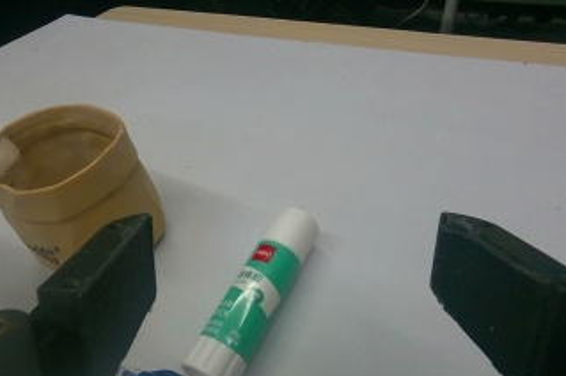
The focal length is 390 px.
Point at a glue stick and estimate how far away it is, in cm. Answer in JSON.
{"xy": [215, 362], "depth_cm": 15.4}
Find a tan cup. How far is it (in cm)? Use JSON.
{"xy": [77, 185], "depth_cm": 16.6}
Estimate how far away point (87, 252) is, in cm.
7.7
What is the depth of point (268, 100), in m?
0.33
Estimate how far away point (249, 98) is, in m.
0.34
